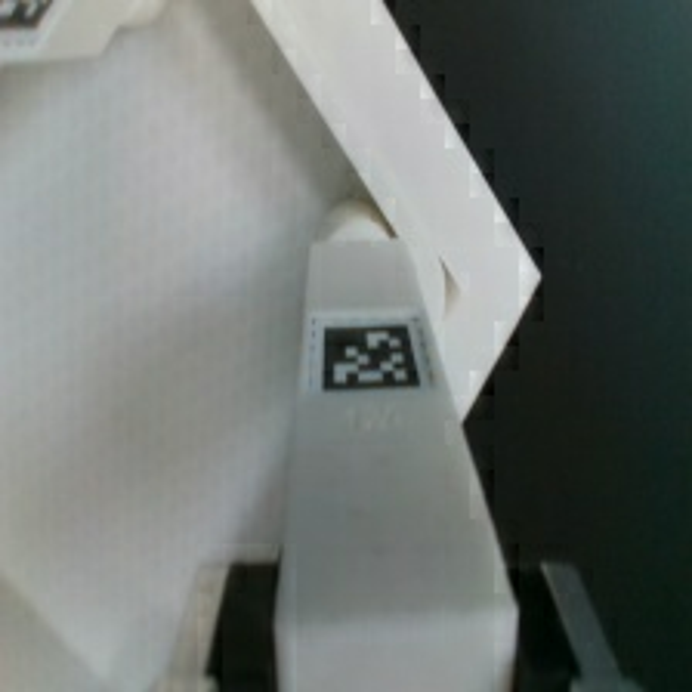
How far off is the surface at column 498, row 81 from the surface at column 60, row 603? No need to be exact. -> around 217mm
Report the point-to-point distance between the surface at column 585, row 171 and the surface at column 88, row 468. No need to be exact. -> around 209mm
Guess how far the surface at column 242, row 270 is from the lens. No need to be exact. -> around 189mm
Checking: how far is the surface at column 60, row 603 from my camera right now? No need to be exact. -> around 211mm
What is the depth value of the surface at column 88, row 468? No need to be exact. -> around 200mm
From the camera, how far is the surface at column 498, row 81? No need to be exact. -> around 182mm
